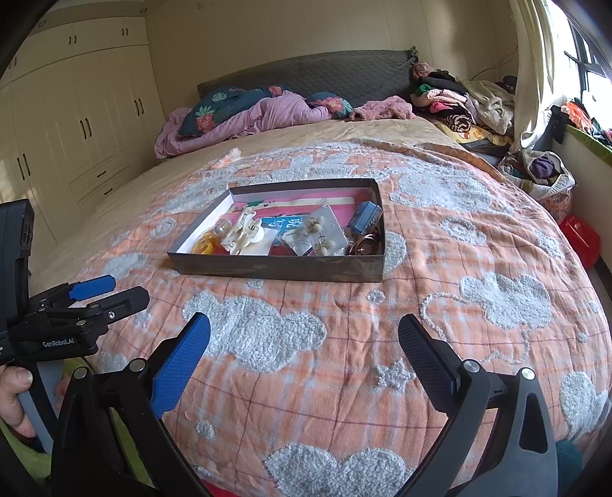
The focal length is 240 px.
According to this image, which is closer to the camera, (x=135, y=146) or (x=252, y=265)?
(x=252, y=265)

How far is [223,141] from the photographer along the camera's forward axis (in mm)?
1481

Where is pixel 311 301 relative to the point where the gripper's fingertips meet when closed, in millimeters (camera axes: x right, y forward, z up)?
(8, 133, -20)

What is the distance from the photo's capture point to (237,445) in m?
0.150

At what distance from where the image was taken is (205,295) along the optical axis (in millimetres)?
284

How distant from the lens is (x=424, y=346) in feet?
0.266

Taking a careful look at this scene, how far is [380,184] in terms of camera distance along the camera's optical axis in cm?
47.3

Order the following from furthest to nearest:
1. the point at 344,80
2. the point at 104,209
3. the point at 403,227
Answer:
the point at 344,80 > the point at 104,209 > the point at 403,227

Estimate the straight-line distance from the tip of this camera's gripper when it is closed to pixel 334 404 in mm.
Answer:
101

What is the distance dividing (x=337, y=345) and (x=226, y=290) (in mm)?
156

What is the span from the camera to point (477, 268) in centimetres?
24.0

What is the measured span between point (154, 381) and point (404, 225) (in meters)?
0.350

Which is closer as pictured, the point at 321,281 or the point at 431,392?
the point at 431,392

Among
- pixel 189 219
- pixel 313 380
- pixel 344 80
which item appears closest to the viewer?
pixel 313 380

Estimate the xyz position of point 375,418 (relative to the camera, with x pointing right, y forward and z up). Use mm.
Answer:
(58, 147, -134)

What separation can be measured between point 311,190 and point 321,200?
3.1 cm

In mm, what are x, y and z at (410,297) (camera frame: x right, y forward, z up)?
(115, 233, -50)

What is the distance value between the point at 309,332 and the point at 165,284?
0.230 m

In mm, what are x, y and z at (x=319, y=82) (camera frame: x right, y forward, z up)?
(138, 1663, 1467)

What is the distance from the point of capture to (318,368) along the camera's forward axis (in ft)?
0.645

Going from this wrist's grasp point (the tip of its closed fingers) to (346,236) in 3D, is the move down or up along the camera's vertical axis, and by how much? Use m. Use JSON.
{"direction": "up", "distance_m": 0.056}

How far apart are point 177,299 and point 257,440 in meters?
0.213

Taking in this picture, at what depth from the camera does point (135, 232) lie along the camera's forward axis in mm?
463

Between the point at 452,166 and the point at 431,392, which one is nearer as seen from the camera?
the point at 431,392

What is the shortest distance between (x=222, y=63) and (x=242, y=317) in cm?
270.6

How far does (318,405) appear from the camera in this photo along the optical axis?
168mm

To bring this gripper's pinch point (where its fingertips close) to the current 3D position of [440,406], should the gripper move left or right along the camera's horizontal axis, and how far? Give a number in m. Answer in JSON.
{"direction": "right", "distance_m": 0.047}
